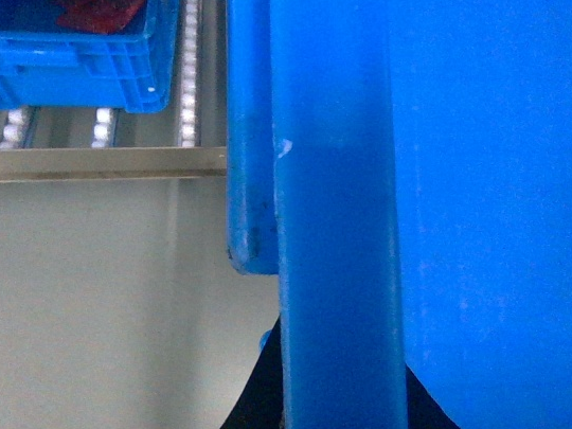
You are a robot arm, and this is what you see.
Question: Nearer to camera: point <508, 75>, or the smaller blue box at <57, 63>?
Answer: point <508, 75>

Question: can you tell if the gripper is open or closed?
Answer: not clearly, it's mostly hidden

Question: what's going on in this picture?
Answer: a big blue plastic container fills the right side close to the camera, with a smaller blue crate holding something red on roller tracks at the top left and a bit of black gripper at the bottom.

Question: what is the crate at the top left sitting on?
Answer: it's on a rack with rows of small pale rollers and a metal rail along the front.

Question: What's the range from the camera to point <237, 212> (cm)? No need to be exact.
Answer: 8

Question: I want to know how far point <470, 59> is from the shelf rollers at <189, 63>. Give it in cm. No need to be exact.
Answer: 73

Question: Please verify whether the lens is less than 100cm from the shelf rollers at <189, 63>. Yes or no?
Answer: yes

